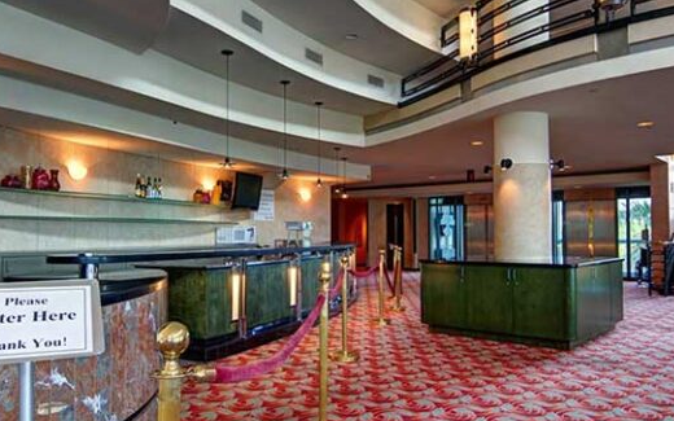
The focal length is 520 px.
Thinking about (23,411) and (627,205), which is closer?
(23,411)

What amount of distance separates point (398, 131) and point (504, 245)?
347 centimetres

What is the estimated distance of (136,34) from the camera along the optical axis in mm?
5964

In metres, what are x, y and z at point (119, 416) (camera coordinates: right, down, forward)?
(-1.32, 1.25, 3.16)

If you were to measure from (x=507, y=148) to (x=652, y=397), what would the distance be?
12.6 feet

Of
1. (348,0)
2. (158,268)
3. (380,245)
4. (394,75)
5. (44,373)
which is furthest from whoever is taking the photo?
(380,245)

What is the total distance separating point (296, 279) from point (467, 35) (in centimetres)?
403

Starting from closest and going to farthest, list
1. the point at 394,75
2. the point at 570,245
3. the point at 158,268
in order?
the point at 158,268
the point at 394,75
the point at 570,245

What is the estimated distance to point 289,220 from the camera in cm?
1279

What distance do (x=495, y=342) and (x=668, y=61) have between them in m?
3.64

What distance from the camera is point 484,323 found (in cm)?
664

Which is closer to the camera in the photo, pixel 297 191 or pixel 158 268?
pixel 158 268

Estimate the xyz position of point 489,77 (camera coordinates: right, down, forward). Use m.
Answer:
(2.10, -1.84, 7.22)

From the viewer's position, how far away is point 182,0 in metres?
5.81

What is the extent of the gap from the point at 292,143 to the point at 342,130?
3.49 feet

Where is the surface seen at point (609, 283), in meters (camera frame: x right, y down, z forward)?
(3.77, 1.01, 7.14)

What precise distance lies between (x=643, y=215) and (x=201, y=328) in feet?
46.0

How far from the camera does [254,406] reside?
408 centimetres

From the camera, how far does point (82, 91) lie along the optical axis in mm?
6630

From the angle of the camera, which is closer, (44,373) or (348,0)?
(44,373)

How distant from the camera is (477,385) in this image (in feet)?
15.1

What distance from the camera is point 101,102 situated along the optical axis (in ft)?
23.7

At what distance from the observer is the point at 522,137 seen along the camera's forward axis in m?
7.16
